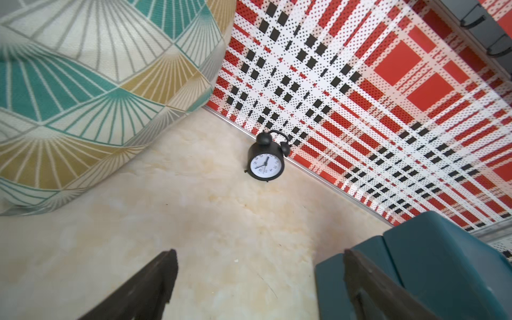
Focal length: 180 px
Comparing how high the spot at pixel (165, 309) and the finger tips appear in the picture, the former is lower.
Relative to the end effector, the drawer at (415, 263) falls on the right.
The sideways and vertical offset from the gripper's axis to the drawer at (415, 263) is 18.6 cm to the right and 11.3 cm down.
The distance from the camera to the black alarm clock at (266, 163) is 41.5 cm.
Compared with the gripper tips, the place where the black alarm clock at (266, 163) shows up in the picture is higher.
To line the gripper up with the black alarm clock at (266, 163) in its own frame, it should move 1.7 cm to the right and 10.9 cm down.
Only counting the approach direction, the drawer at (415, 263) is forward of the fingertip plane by 7.5 cm.
